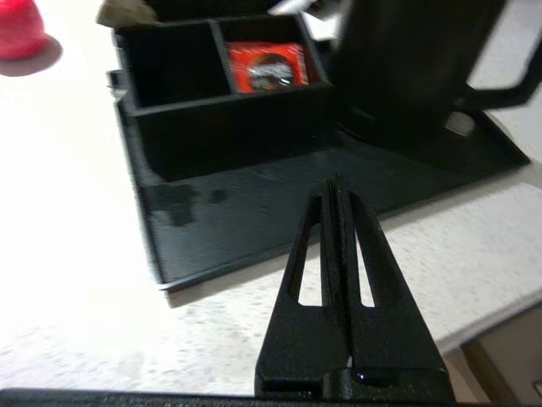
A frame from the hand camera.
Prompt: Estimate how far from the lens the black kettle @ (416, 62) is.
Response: 28.5 centimeters.

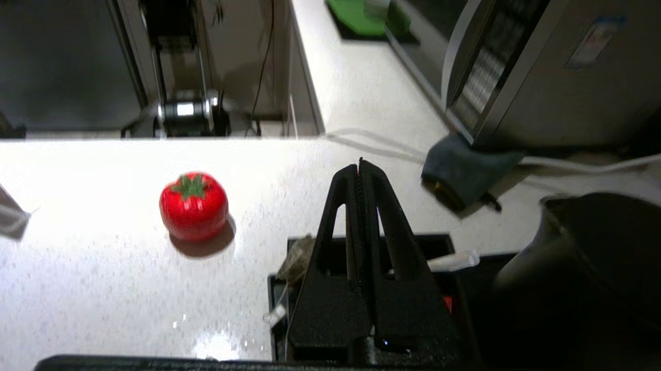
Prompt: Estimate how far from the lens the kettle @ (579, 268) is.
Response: 22.7 centimeters.

